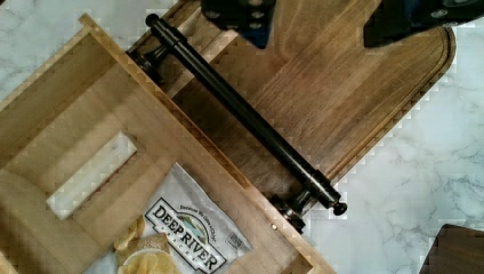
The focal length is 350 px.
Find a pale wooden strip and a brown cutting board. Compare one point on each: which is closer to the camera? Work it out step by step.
Pale wooden strip: pixel (90, 174), depth ≈ 39.8 cm
Brown cutting board: pixel (348, 86), depth ≈ 44.5 cm
Compare the depths: 39.8 < 44.5
Answer: pale wooden strip
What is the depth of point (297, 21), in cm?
46.2
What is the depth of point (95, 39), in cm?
38.8
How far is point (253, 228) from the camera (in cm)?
41.9
